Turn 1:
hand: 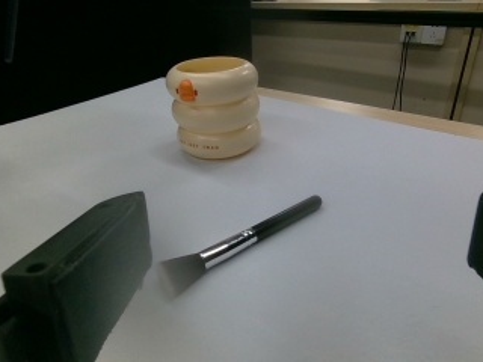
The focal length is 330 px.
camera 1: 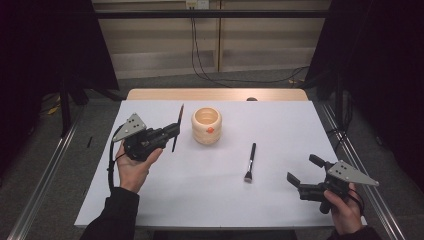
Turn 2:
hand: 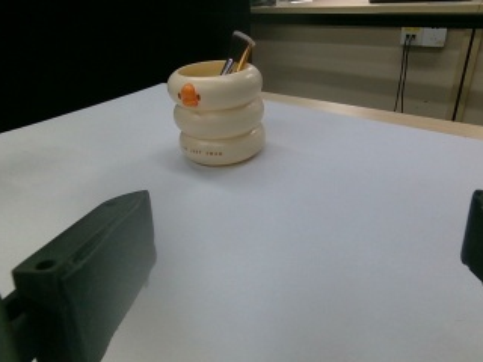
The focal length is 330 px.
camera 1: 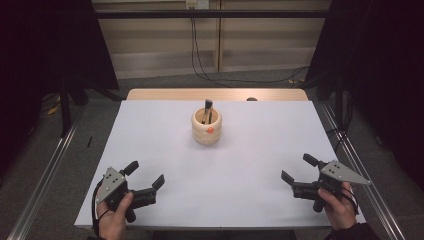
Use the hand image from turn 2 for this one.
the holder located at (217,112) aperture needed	9.6 cm
